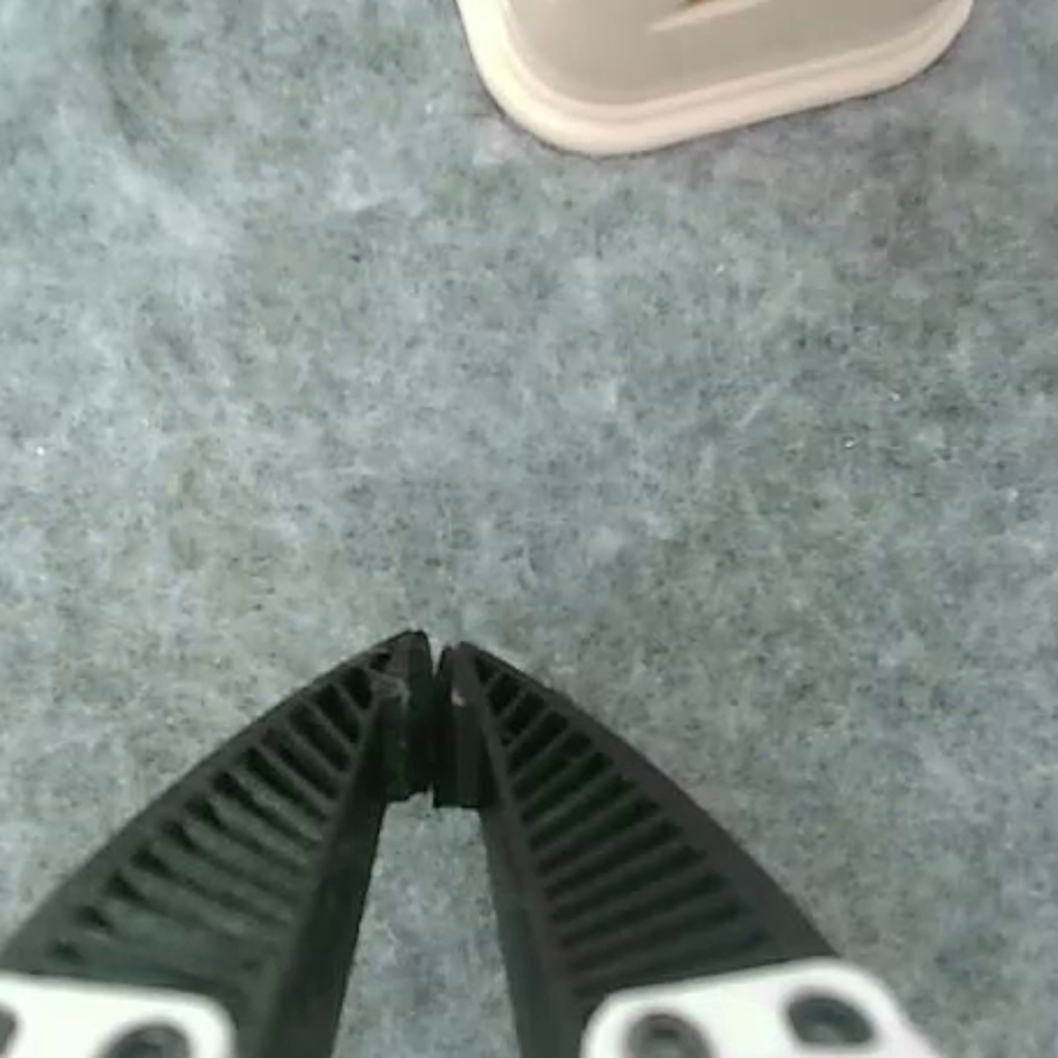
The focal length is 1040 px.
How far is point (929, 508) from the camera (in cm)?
14.2
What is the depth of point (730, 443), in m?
0.141
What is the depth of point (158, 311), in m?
0.138
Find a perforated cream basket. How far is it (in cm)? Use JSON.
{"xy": [707, 52], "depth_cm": 13.1}
